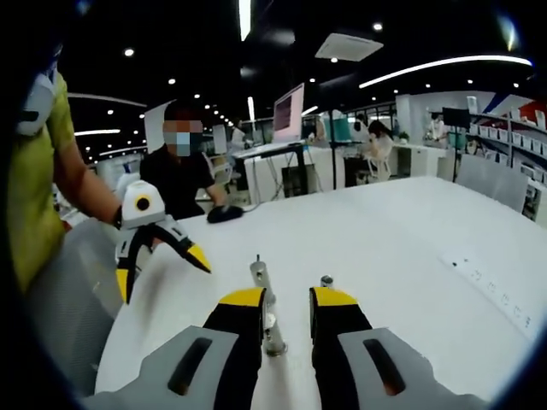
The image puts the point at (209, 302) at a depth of 0.22 m.
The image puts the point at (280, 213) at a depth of 0.50 m.
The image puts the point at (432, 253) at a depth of 0.24 m.
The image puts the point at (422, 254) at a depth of 0.25 m.
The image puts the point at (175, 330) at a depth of 0.17 m.
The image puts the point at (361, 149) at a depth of 2.02 m.
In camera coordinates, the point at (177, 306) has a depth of 0.21 m.
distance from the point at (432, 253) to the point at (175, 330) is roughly 0.43 m
